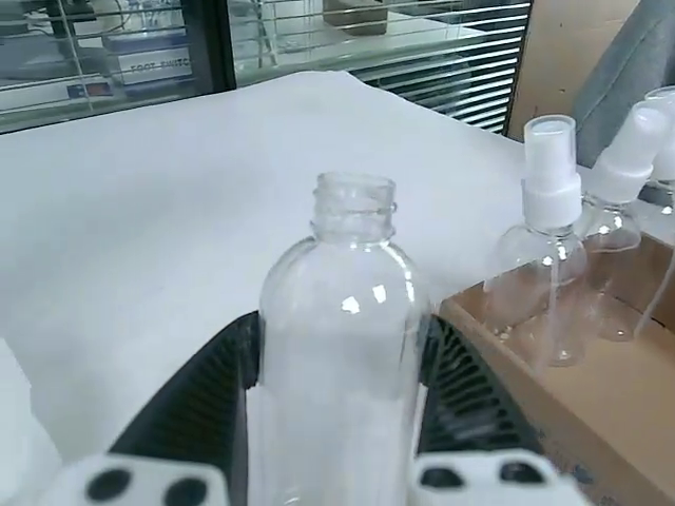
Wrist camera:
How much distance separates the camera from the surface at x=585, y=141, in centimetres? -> It's roughly 52.5 centimetres from the lens.
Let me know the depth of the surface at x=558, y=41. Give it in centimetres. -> 108.0 centimetres or so.
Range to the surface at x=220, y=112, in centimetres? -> It's about 60.6 centimetres away.
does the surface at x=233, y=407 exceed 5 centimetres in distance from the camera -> Yes
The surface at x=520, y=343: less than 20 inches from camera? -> Yes
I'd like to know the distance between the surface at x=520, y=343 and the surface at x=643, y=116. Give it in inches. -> It comes to 5.3 inches.
